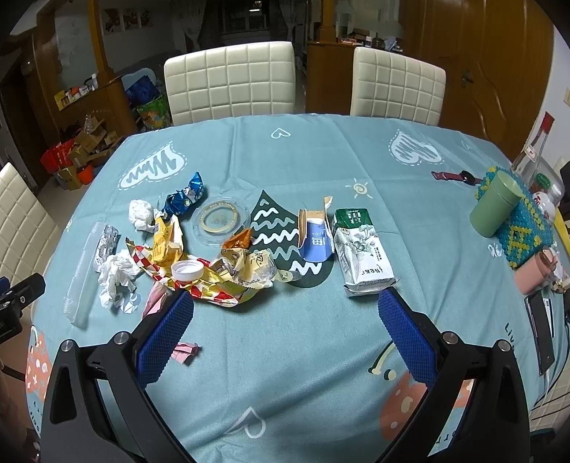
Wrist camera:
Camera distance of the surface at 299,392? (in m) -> Roughly 0.184 meters
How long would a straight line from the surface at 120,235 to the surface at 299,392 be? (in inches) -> Roughly 13.8 inches
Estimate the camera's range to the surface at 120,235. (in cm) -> Roughly 30.5 centimeters
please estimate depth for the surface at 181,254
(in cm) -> Roughly 26.6 centimeters
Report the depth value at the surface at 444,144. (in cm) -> Roughly 48.8 centimeters
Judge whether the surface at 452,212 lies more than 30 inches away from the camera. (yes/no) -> No
